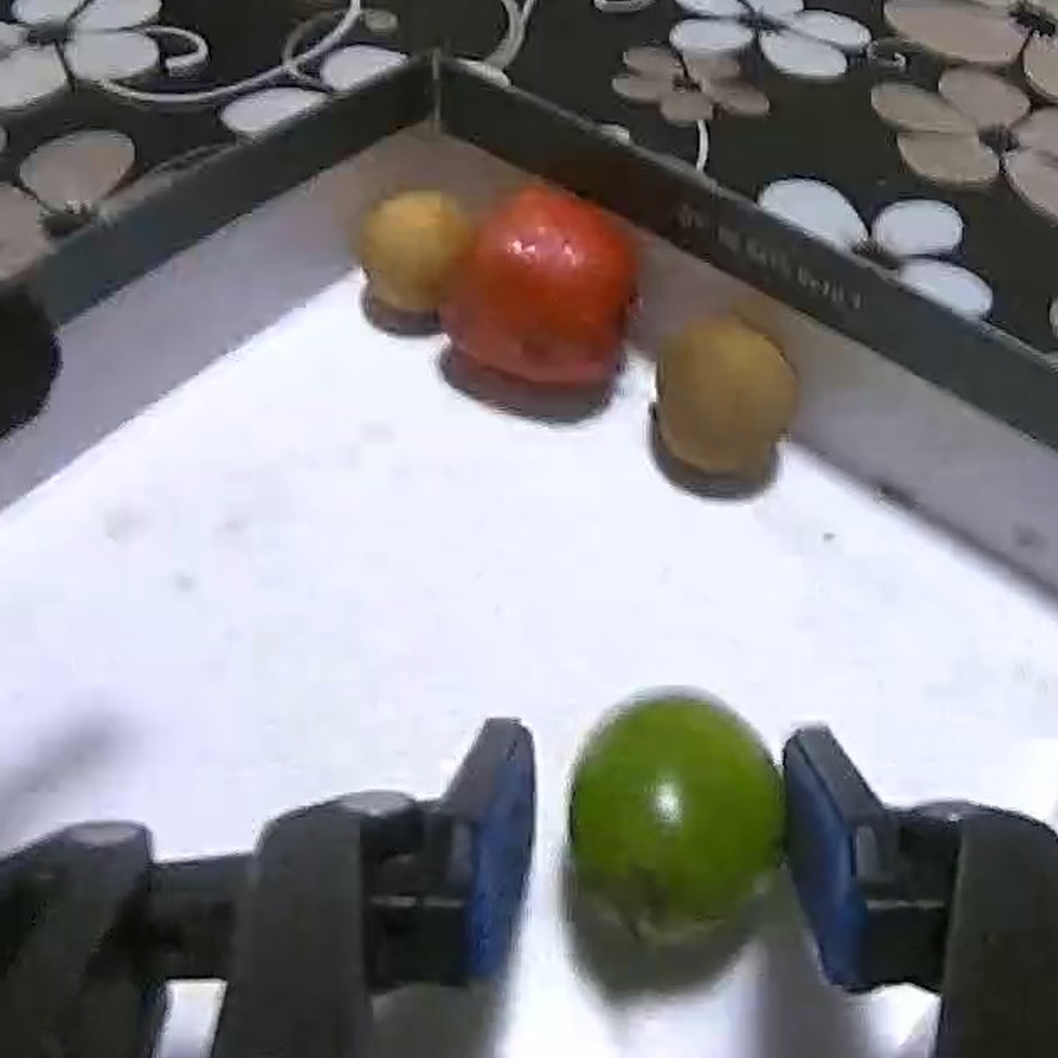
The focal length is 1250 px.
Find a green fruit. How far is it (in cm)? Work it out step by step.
Location: (680, 819)
Edges: (676, 695), (676, 937)
Size in pixels = 937 - 695 = 242 px
True size ≈ 2.6 cm
Depth = focal length × true size / size in pixels = 1250 × 2.6 / 242 = 13.4 cm
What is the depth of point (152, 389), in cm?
21.4
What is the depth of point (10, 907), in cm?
7.3
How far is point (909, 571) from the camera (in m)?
0.209
